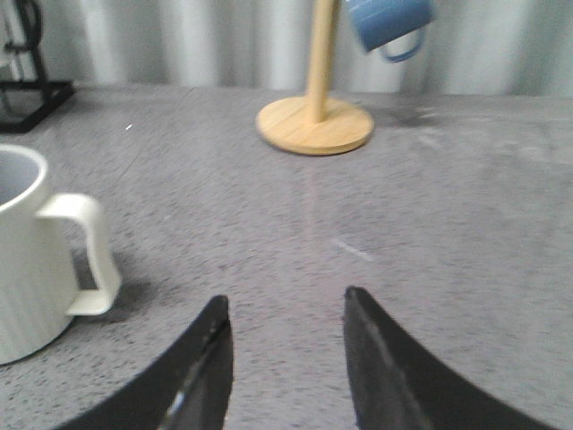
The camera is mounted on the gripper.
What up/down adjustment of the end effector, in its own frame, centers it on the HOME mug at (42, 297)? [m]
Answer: 0.053 m down
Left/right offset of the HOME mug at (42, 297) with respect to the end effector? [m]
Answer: 0.127 m left
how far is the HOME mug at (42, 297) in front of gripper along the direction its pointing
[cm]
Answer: about 10.0 cm
